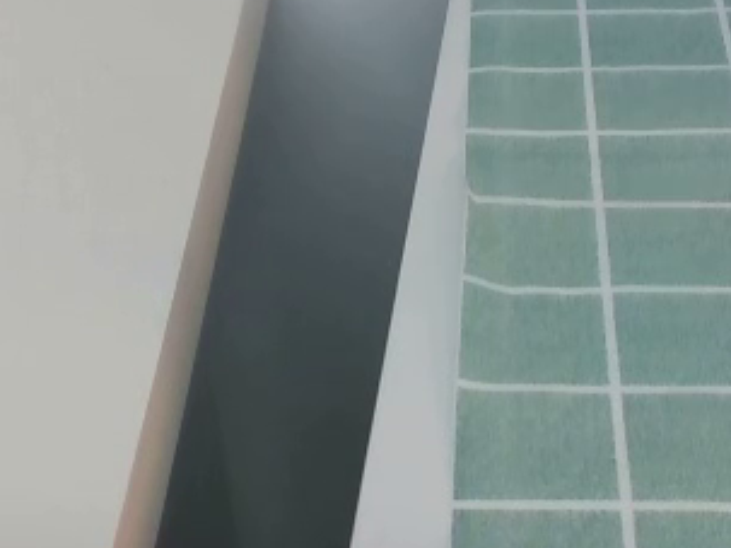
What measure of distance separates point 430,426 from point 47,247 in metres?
0.15

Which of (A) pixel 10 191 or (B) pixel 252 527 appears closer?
(A) pixel 10 191

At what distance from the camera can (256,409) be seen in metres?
0.85

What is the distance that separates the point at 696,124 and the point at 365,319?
0.33m

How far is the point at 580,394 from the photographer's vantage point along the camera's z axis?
39.4cm

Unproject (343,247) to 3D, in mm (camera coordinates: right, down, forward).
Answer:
(-12, -14, 781)

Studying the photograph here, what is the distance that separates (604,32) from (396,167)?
8.16 inches

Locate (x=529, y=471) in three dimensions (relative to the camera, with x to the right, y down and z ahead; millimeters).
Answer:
(42, 51, 371)

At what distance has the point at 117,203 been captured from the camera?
49.2 cm

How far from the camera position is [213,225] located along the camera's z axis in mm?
503

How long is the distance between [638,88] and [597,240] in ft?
0.32

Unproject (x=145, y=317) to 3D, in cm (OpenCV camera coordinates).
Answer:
(-6.6, 1.3, 44.2)

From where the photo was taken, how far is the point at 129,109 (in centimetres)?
54.2

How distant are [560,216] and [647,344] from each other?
0.225 feet

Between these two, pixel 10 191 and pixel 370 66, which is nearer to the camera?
pixel 10 191

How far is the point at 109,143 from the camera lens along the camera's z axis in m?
0.52

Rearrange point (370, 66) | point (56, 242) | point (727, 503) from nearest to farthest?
point (727, 503)
point (56, 242)
point (370, 66)

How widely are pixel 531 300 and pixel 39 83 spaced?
0.23 metres

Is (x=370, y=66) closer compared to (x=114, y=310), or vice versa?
(x=114, y=310)

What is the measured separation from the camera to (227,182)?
1.752ft

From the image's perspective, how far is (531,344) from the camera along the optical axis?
0.41 m

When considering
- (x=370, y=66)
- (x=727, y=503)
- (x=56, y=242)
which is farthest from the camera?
(x=370, y=66)

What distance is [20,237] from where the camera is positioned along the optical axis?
479 millimetres
